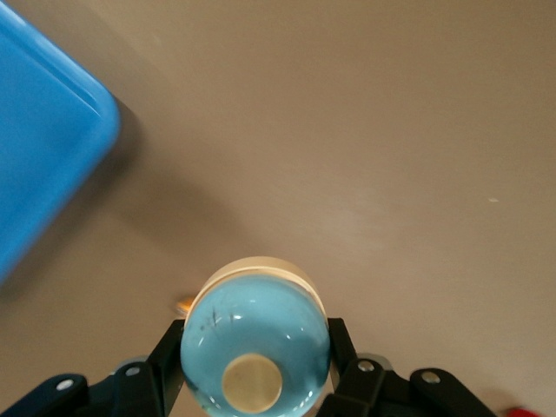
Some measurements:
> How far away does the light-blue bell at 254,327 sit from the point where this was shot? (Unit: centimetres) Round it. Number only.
11
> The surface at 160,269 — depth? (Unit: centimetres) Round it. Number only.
32
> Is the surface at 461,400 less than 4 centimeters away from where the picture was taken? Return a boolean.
false
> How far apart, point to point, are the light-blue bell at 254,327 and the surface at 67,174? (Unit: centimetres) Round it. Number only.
24
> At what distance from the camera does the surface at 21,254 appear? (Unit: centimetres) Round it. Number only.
31
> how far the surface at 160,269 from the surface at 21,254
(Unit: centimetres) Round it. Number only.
13
